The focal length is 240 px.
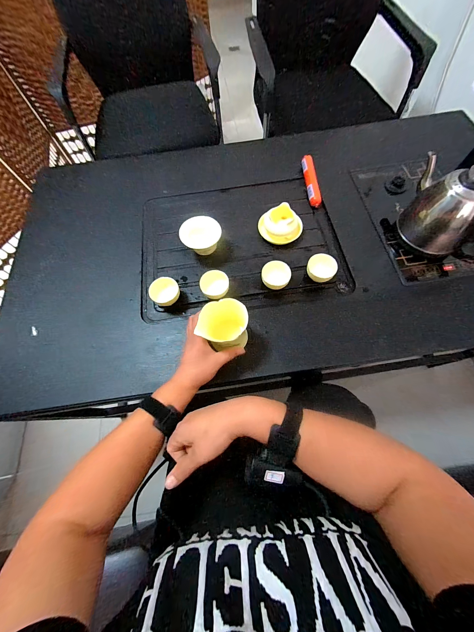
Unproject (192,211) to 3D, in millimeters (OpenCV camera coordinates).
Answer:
(-114, -270, 610)

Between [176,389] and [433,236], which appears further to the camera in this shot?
[433,236]

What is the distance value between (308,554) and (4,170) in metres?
1.295

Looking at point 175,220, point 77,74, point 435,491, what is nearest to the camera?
point 435,491

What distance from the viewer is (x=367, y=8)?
0.894 meters

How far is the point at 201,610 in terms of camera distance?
187 millimetres

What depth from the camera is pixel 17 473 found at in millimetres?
883

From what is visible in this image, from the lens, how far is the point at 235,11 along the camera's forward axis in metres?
1.772

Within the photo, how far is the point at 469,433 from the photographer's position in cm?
94.8

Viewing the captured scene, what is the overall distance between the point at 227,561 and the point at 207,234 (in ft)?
1.649

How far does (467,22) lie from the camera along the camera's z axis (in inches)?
30.19

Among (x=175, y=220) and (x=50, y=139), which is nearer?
(x=175, y=220)

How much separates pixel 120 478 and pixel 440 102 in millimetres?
1510

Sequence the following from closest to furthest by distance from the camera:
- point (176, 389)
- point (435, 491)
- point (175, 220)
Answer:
point (435, 491)
point (176, 389)
point (175, 220)

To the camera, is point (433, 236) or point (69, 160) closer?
point (433, 236)

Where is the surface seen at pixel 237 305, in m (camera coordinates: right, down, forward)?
(0.001, -0.017, 0.393)

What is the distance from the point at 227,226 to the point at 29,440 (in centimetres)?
113.0

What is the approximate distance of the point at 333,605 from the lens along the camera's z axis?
7.21 inches

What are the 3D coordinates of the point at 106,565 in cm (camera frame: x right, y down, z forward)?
(-24.7, 47.3, 44.7)

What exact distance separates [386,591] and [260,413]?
17.0 cm

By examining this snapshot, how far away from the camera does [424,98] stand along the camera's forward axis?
0.966 metres

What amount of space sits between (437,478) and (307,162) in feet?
2.276

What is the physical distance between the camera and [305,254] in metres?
0.553
